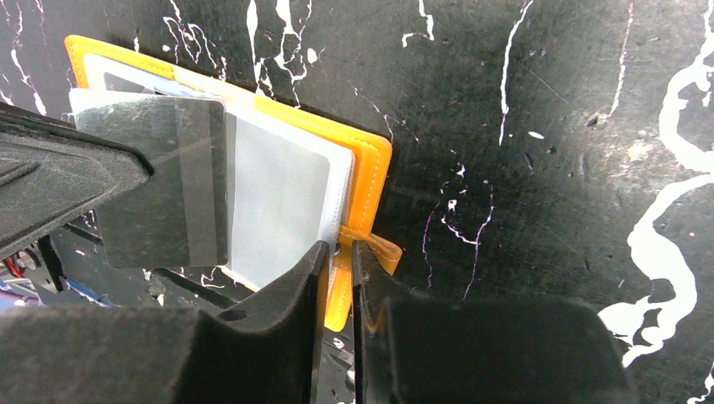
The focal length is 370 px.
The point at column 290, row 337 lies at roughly 0.067 m from the camera.
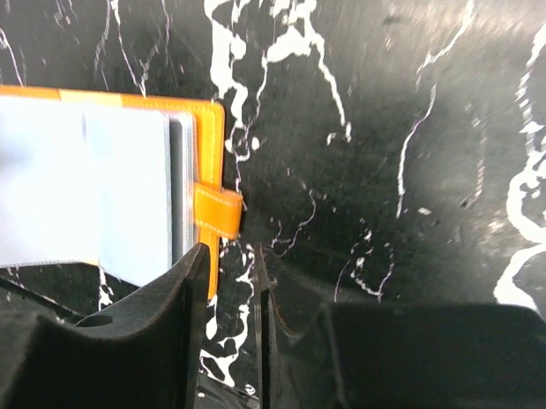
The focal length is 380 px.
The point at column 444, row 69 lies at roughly 0.147 m from the camera.
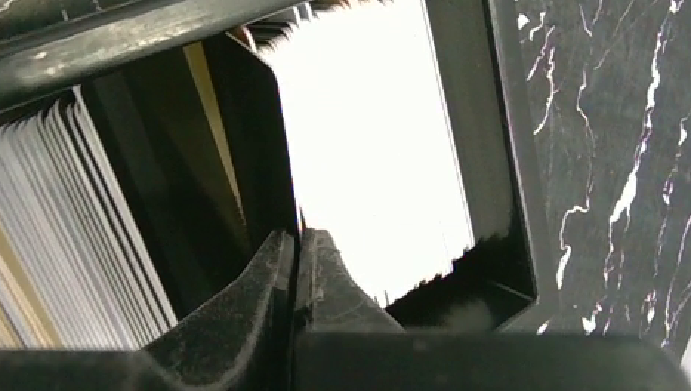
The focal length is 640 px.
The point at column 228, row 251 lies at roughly 0.168 m from the camera.
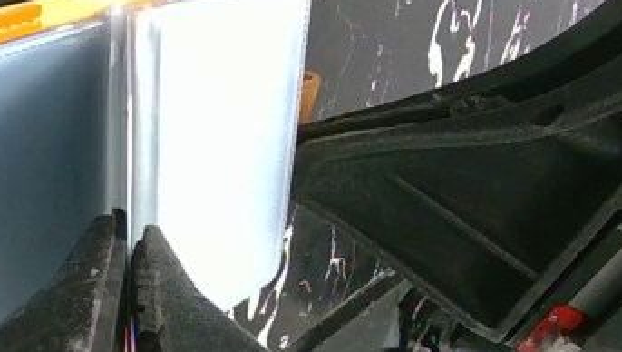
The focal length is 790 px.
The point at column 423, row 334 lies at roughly 0.478 m from the camera.
